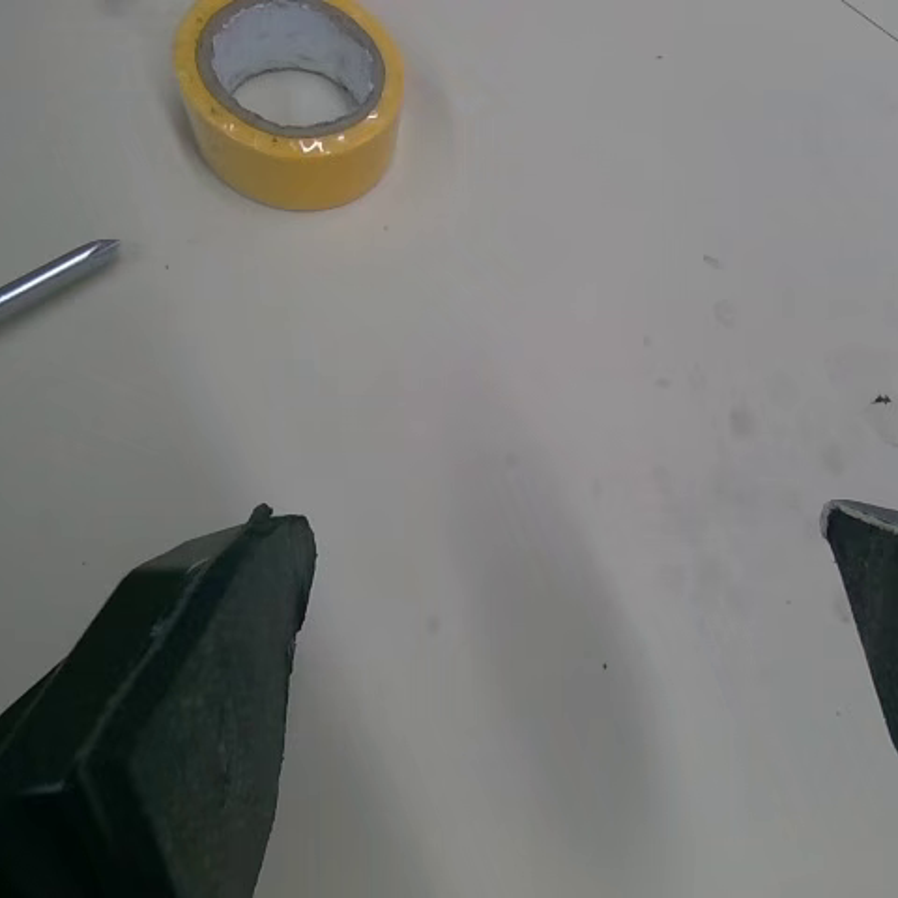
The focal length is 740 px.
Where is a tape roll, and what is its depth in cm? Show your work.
Location: (289, 167)
Opposite edges: (186, 104), (401, 104)
Size in the image = 401 - 186 = 215 px
True size ≈ 4.2 cm
Depth = focal length · true size / size in the image = 740 · 4.2 / 215 = 14.5 cm
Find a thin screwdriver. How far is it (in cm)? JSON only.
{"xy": [72, 266], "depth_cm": 13.8}
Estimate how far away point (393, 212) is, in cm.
16.1
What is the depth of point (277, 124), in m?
0.146
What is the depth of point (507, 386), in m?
0.156
